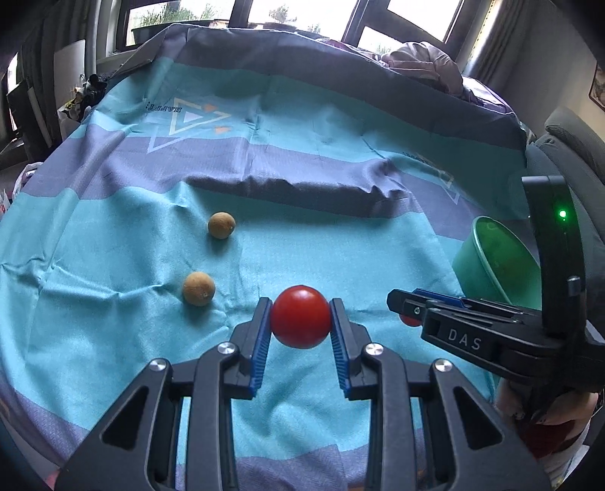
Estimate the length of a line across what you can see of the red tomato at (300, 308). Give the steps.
Actual size ≈ 3.1 cm
Endpoints: (300, 285), (300, 348)
Size in the image = 348 - 285 = 63 px
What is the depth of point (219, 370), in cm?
6.3
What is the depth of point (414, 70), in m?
0.451
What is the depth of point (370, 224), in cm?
28.3
